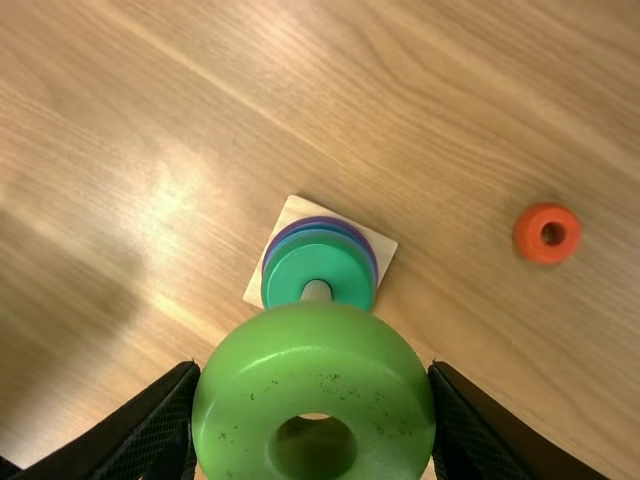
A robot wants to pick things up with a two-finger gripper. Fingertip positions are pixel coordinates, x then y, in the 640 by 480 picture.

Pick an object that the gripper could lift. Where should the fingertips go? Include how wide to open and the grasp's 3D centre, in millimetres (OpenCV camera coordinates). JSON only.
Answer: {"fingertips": [[534, 275], [547, 188]], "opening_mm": 65, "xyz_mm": [167, -7, 283]}

